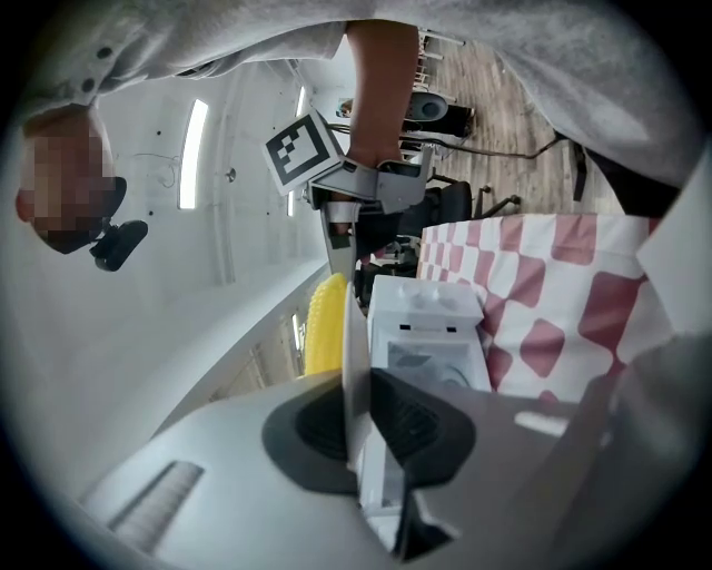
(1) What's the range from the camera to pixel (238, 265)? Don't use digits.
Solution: one hundred nine inches
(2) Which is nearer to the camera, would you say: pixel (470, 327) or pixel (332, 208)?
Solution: pixel (332, 208)
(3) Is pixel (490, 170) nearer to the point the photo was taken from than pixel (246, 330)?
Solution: yes
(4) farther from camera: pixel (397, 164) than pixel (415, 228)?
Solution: no
